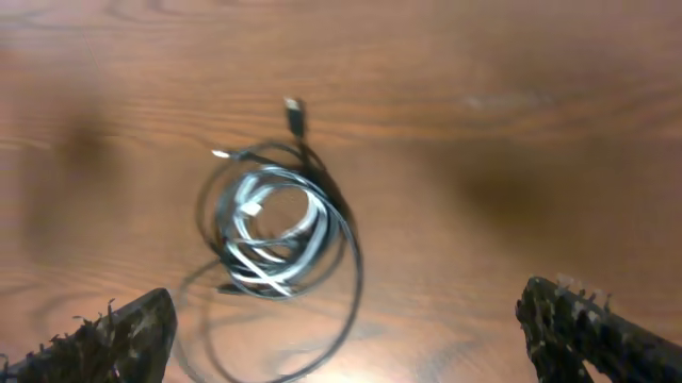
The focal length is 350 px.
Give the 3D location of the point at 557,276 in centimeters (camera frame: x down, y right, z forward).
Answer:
(7.2, 18.3, 28.4)

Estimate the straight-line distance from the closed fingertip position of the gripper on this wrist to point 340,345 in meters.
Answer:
0.239

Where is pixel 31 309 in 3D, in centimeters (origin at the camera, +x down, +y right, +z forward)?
(14.2, -36.5, 40.8)

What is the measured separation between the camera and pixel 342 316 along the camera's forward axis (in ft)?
1.041

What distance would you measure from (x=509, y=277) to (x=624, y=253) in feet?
0.297

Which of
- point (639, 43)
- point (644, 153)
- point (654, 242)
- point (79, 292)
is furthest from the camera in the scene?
point (79, 292)

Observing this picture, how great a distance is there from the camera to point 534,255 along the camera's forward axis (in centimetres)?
29.3

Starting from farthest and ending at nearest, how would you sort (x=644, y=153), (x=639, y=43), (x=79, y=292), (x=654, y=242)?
1. (x=79, y=292)
2. (x=639, y=43)
3. (x=644, y=153)
4. (x=654, y=242)

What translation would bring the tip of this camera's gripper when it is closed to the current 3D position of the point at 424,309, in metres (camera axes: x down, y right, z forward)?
(0.070, 0.076, 0.207)

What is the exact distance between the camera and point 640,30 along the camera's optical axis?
1.082ft

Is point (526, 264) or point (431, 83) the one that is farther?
point (431, 83)

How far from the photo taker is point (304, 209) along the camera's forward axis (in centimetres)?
35.9

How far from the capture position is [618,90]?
0.318m

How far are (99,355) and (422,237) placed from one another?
283 mm

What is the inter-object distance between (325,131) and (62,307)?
0.367m

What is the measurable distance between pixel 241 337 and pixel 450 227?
226 millimetres

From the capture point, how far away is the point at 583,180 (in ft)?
0.990

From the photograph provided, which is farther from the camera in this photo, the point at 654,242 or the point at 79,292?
the point at 79,292

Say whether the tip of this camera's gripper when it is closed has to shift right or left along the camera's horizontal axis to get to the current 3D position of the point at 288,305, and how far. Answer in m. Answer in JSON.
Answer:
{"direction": "left", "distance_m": 0.048}

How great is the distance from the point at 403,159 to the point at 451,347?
17.7cm

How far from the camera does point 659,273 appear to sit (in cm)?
26.8

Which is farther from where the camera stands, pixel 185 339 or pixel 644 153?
pixel 185 339

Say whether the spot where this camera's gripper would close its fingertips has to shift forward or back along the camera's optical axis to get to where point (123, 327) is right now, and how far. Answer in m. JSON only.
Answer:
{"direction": "back", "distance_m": 0.019}

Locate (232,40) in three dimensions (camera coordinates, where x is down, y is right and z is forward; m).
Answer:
(-0.200, -0.140, 0.460)

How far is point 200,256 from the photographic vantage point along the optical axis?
373mm

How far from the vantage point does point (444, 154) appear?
340mm

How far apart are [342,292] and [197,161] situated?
0.234 m
